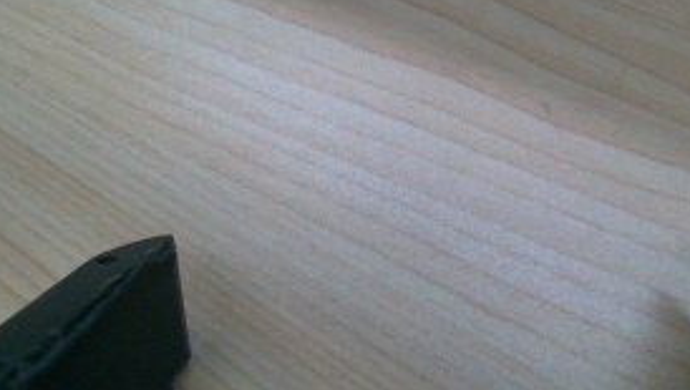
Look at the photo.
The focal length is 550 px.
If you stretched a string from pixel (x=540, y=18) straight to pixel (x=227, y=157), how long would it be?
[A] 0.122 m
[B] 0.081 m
B
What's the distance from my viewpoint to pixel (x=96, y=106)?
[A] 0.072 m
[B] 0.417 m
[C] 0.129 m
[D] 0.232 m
C
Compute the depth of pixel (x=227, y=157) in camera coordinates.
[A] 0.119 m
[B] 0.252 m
A
